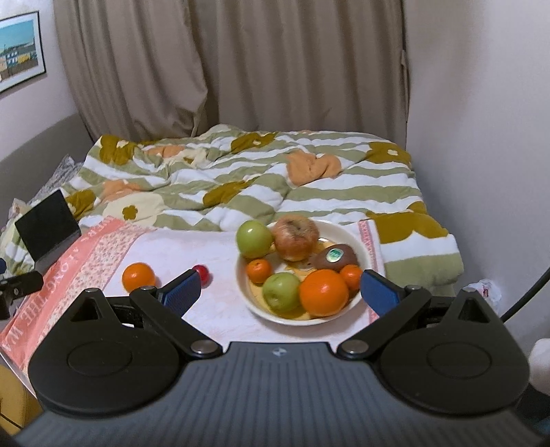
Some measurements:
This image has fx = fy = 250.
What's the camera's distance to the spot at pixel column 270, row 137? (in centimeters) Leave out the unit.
129.1

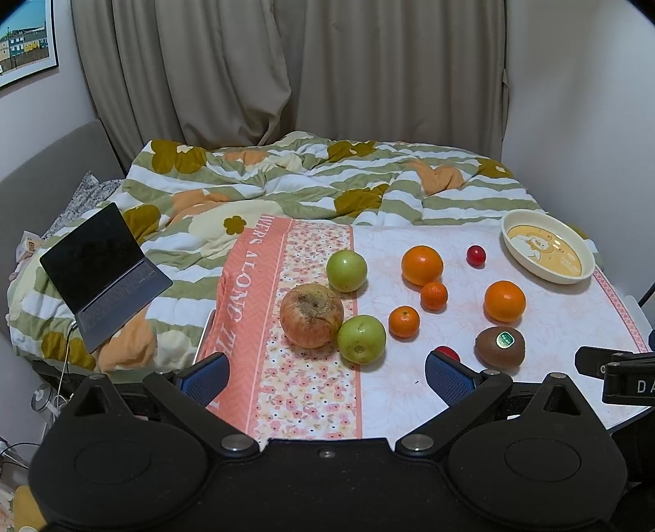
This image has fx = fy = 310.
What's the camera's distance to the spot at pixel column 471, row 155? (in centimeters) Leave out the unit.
123.0

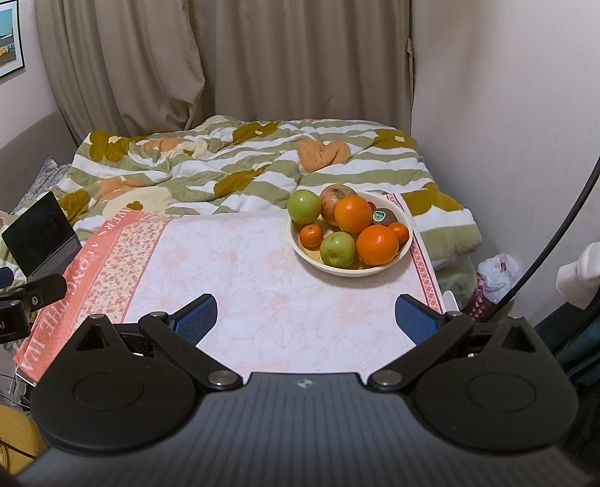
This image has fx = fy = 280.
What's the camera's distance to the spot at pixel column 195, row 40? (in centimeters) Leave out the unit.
112.8

